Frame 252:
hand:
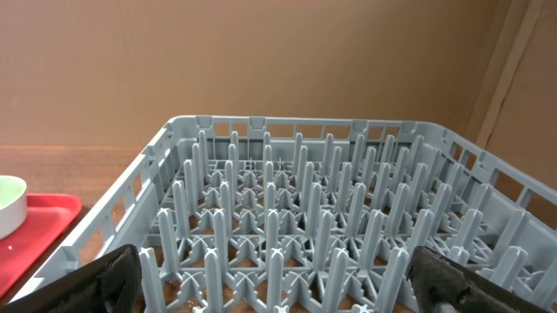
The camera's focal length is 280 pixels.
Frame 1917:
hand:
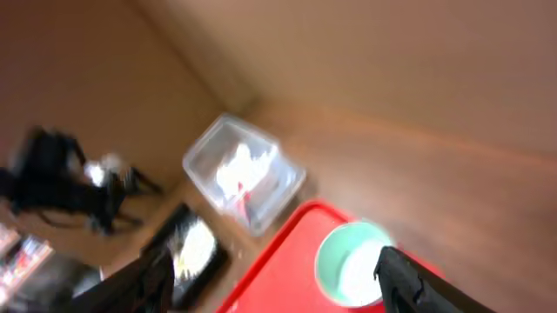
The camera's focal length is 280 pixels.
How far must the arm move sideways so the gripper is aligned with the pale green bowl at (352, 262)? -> right by 12.1 centimetres
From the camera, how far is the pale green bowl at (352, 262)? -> 44.8 centimetres
